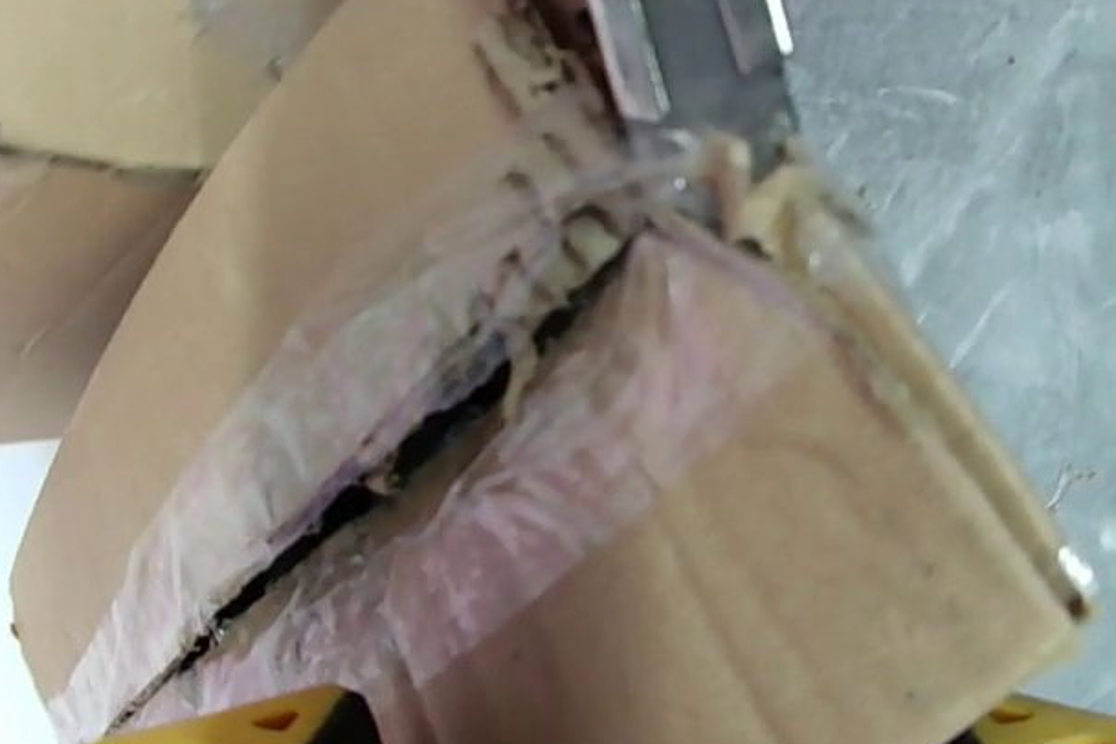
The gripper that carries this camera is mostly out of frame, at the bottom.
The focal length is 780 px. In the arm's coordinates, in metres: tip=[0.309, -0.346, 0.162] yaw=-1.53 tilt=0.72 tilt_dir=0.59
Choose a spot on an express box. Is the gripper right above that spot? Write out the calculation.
Express box: at (755, 597)
Where the gripper would land: (663, 727)
Gap right in the image ≈ 0.017 m
Gap up in the image ≈ 0.022 m
Image right, in the arm's axes = (cos(yaw), sin(yaw)) = (cos(-1.53), sin(-1.53)) = (0.041, -0.999)
Image up, in the arm's axes = (-sin(yaw), cos(yaw)) = (0.999, 0.041)
Move = gap right · image right + gap up · image up = 0.017 · (0.041, -0.999) + 0.022 · (0.999, 0.041) = (0.023, -0.016) m
Target = tip + move = (0.309, -0.346) + (0.023, -0.016) = (0.332, -0.362) m
Distance to move = √(0.023² + (-0.016)²) = 0.028 m
Lined up (within 0.02 m)? 0.028 ≥ 0.02, so no
